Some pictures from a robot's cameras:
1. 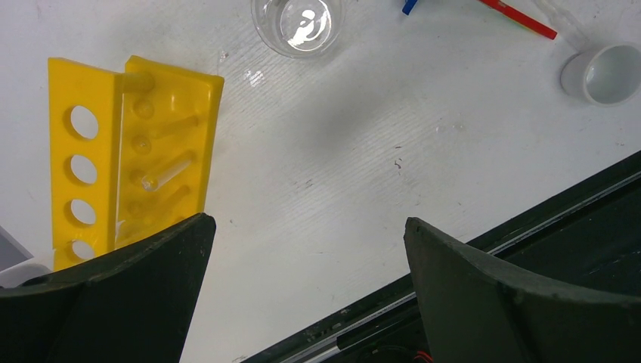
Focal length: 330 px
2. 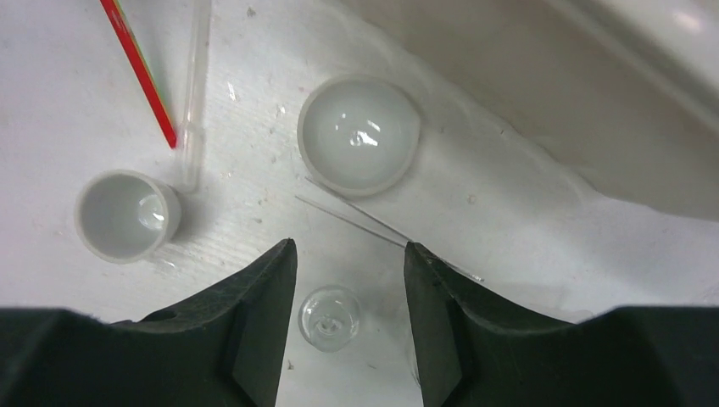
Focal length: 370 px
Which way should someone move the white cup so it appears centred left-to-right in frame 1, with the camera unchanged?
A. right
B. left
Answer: B.
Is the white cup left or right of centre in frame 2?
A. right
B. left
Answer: B.
